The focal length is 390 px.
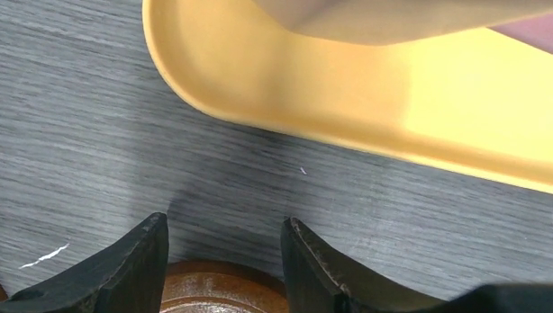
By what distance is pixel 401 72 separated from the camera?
5.58 inches

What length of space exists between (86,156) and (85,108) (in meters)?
0.019

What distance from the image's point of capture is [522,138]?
0.483 feet

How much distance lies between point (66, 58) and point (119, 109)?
0.027 meters

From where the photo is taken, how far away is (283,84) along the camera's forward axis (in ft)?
0.460

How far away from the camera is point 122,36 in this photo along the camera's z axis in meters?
0.138

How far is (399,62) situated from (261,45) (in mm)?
48

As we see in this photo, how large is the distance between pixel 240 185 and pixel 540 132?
10.7 cm

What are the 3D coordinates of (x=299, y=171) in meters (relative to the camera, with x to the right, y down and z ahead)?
(0.008, 0.006, 0.149)

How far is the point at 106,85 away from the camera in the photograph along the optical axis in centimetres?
14.1

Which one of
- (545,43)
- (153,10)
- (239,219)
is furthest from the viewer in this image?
(239,219)

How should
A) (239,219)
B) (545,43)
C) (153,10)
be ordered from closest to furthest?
(545,43) → (153,10) → (239,219)

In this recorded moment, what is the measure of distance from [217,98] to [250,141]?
0.021 m

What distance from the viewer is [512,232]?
0.156 meters

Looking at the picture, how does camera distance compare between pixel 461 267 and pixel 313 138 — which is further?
pixel 461 267

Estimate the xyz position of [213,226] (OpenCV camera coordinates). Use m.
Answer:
(-0.025, 0.028, 0.151)

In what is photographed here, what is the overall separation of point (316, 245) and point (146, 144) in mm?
76

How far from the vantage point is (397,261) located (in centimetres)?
15.6

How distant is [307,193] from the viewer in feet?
0.494

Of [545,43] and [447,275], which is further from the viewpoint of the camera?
[447,275]

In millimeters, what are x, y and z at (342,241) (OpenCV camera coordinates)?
(25, 33, 154)

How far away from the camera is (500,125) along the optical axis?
146 mm
